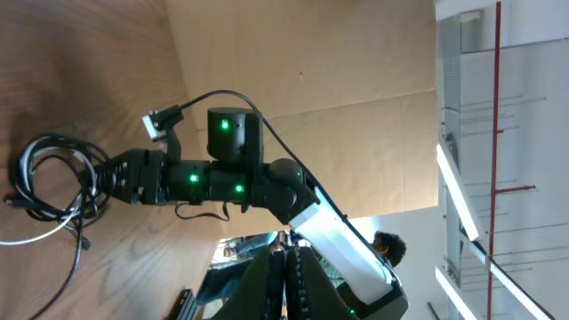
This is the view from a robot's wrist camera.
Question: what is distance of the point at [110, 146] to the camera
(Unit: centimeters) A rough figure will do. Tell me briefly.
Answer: The camera is separated from the point at [110, 146] by 52 cm.

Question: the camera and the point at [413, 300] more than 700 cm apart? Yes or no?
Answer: No

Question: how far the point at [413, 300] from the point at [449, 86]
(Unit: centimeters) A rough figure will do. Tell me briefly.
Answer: The real-world distance between the point at [413, 300] and the point at [449, 86] is approximately 280 cm.

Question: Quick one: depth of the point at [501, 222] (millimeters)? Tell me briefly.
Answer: The point at [501, 222] is at a depth of 3223 mm.

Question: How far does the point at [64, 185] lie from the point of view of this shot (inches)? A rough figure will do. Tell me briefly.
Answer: The camera sees the point at [64, 185] at a depth of 16 in.

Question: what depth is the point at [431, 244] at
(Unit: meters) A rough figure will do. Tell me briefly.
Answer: The point at [431, 244] sits 3.64 m from the camera.

